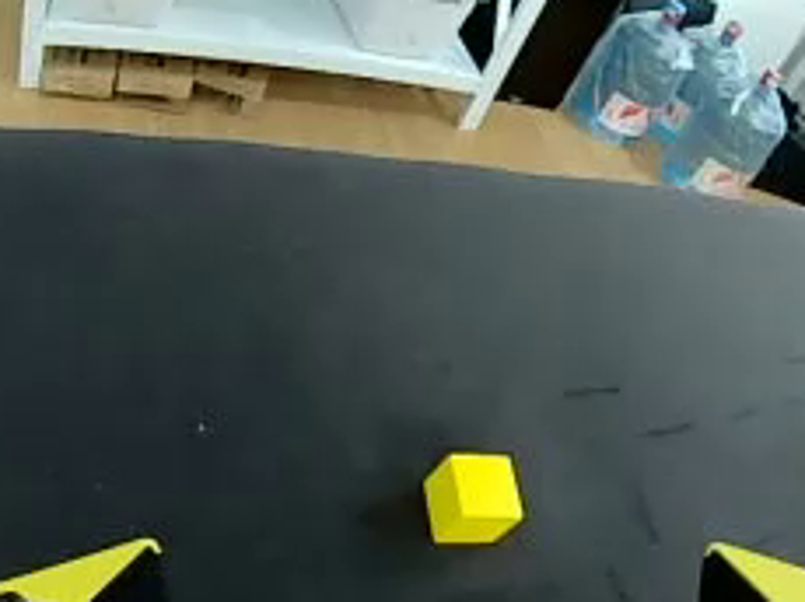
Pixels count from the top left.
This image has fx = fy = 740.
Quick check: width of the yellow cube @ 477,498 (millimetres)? about 40 millimetres
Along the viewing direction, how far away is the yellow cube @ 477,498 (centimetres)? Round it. about 30 centimetres
